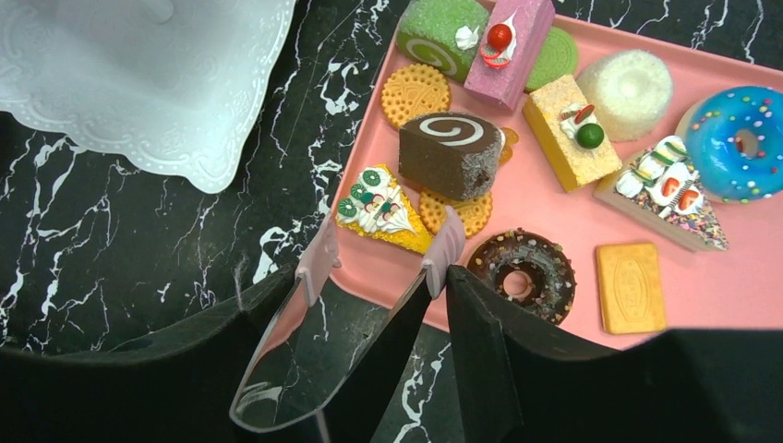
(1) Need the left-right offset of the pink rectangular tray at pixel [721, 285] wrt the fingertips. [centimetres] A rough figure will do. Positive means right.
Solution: 22
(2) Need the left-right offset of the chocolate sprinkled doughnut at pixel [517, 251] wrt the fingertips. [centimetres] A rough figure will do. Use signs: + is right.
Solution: 8
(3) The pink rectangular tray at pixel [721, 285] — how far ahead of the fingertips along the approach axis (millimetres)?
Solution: 45
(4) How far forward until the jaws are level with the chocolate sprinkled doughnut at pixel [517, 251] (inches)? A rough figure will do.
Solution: 2
